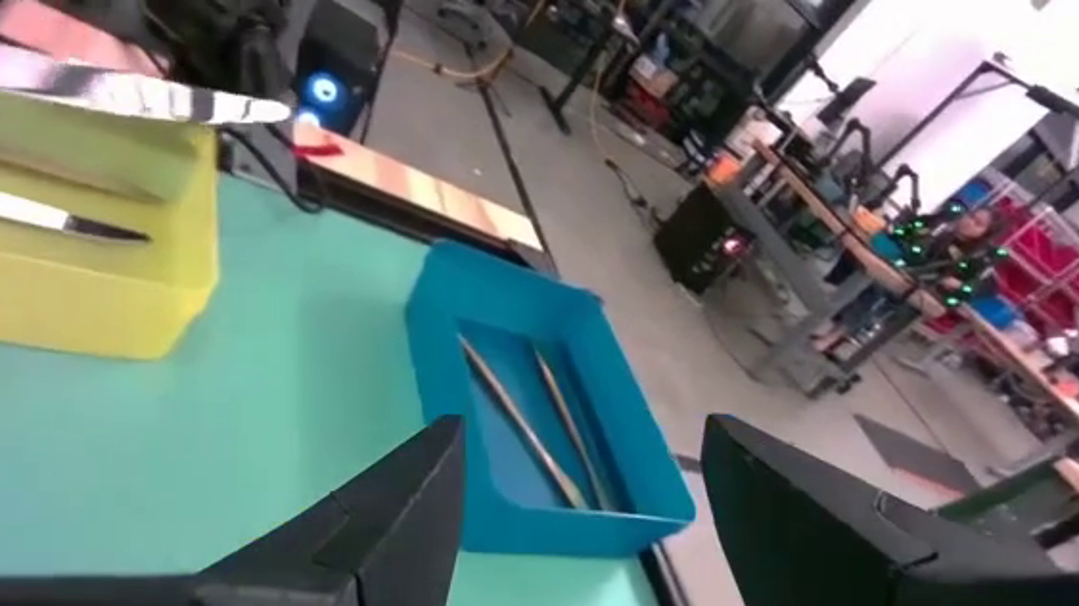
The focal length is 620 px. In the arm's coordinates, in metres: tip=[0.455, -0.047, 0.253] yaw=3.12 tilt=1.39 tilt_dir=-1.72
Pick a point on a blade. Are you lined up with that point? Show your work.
Blade: pixel (43, 217)
Where the gripper would land if lowered straight down: below the picture
Gap right in the picture ≈ -0.228 m
Gap up in the picture ≈ 0.275 m
Picture right, in the arm's axes = (cos(yaw), sin(yaw)) = (cos(3.12), sin(3.12)) = (-1.000, 0.022)
Picture up, in the arm's axes = (-sin(yaw), cos(yaw)) = (-0.022, -1.000)
Move = gap right × picture right + gap up × picture up = -0.228 × (-1.000, 0.022) + 0.275 × (-0.022, -1.000) = (0.222, -0.280) m
New position = tip + move = (0.455, -0.047) + (0.222, -0.280) = (0.677, -0.327) m
Length of the move = √(0.222² + (-0.280)²) = 0.357 m
Lined up (within 0.02 m)? 0.357 ≥ 0.02, so no
